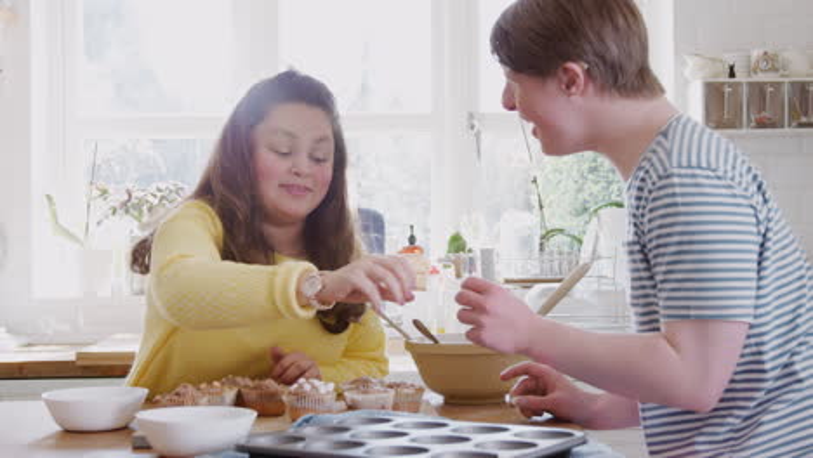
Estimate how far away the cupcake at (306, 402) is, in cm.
140.2
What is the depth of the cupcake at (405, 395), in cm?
149.8
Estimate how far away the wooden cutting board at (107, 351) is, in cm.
325.0
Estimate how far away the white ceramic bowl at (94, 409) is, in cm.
136.3
